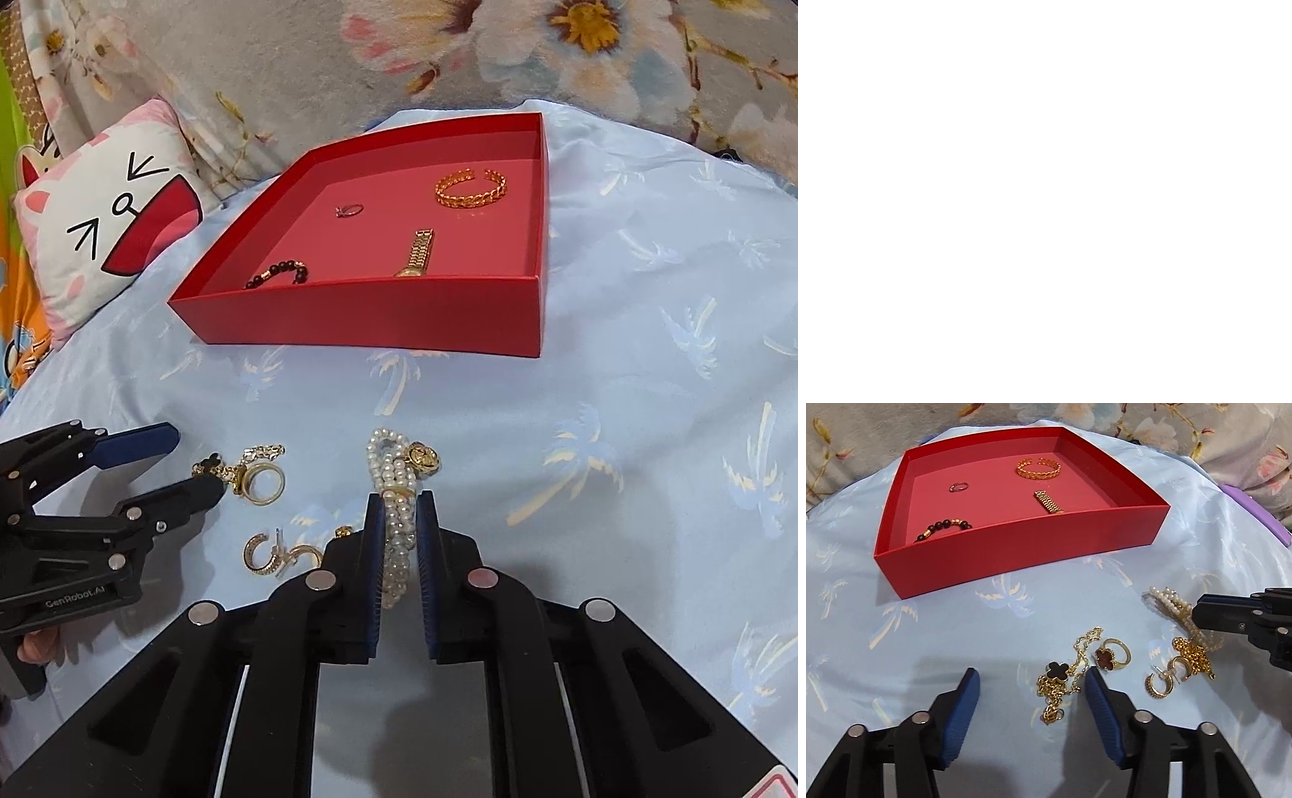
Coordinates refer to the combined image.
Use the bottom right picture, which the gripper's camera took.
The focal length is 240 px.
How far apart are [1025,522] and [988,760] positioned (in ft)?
0.457

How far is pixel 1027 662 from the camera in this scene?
13.1cm

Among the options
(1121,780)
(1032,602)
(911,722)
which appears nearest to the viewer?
(911,722)

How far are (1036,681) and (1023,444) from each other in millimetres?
339

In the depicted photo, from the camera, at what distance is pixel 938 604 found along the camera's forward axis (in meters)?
0.156

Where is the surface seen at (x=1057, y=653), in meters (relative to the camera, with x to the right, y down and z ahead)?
(0.005, 0.031, 0.137)

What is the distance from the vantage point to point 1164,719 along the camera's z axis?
0.362 ft

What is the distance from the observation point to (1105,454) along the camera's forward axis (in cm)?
23.8

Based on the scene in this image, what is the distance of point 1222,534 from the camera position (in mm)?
249

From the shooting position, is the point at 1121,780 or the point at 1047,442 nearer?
the point at 1121,780

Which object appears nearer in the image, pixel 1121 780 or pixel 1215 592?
pixel 1121 780

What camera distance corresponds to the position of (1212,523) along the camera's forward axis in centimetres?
27.5

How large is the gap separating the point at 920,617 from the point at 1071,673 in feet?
0.357

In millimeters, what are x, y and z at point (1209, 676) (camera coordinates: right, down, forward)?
(111, 50, 128)

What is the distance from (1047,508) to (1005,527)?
0.346 ft

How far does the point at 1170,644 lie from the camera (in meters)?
0.145

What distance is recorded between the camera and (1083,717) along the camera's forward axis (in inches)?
4.40
